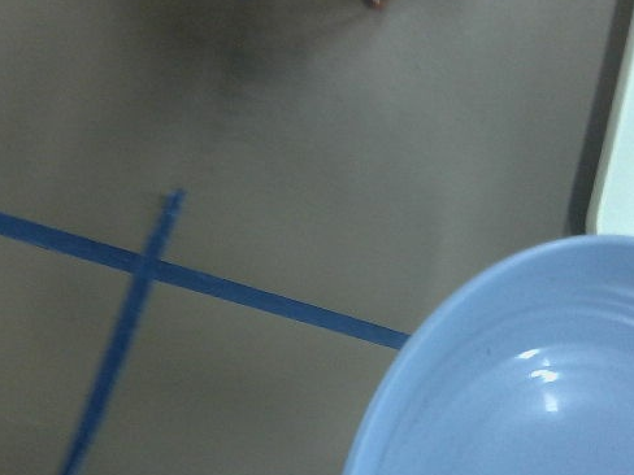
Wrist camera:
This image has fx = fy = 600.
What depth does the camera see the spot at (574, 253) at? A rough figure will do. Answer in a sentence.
Measured from the camera, the spot at (574, 253) is 7 in away.
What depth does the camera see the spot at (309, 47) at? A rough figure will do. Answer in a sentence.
Measured from the camera, the spot at (309, 47) is 12 in away.
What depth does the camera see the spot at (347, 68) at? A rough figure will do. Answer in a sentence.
Measured from the camera, the spot at (347, 68) is 12 in away.
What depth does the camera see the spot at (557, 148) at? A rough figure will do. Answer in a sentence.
Measured from the camera, the spot at (557, 148) is 14 in away.
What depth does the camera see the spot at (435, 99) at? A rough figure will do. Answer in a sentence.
Measured from the camera, the spot at (435, 99) is 13 in away.
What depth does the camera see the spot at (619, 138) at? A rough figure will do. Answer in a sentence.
Measured from the camera, the spot at (619, 138) is 14 in away.
